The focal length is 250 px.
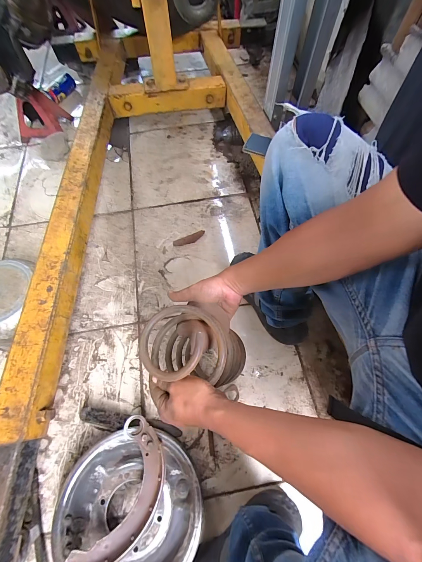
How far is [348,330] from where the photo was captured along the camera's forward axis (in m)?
0.371

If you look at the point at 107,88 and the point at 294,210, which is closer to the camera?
the point at 294,210

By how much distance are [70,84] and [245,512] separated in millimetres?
1488

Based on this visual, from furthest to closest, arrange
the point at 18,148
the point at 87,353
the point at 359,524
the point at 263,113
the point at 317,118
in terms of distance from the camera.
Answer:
1. the point at 18,148
2. the point at 263,113
3. the point at 87,353
4. the point at 317,118
5. the point at 359,524

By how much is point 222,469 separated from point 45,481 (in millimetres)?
374

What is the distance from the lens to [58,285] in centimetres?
54.2

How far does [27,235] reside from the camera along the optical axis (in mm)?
790

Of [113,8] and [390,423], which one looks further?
[113,8]

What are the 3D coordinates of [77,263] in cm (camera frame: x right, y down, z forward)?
(-32.6, -4.2, 61.1)

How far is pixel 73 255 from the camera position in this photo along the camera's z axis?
0.597 m

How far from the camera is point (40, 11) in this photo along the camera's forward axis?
2.607 feet

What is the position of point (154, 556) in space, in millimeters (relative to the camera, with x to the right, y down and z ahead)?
(-103, 508, 460)

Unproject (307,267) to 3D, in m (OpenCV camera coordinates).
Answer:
(0.135, -0.019, 0.349)

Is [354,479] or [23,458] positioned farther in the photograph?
[23,458]

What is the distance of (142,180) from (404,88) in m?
0.745

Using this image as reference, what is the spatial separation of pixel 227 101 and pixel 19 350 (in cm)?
95.6

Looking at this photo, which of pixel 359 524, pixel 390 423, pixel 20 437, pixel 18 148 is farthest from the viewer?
pixel 18 148

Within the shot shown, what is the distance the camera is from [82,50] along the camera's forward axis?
0.949 m

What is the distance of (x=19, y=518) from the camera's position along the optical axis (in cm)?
41.1

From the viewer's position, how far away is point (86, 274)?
0.737 meters

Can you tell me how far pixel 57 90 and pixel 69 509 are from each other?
1368mm

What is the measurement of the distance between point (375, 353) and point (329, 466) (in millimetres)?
163

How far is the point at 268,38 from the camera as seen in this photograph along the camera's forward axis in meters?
1.193
